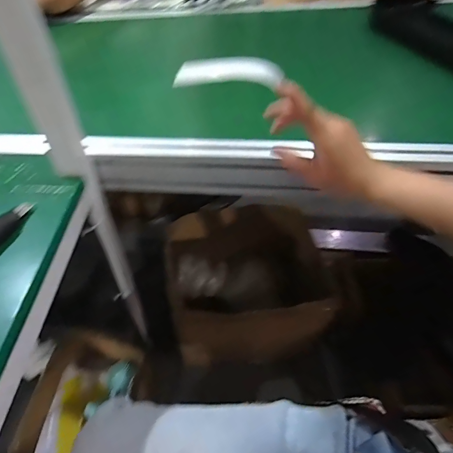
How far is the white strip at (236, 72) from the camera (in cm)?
34.8
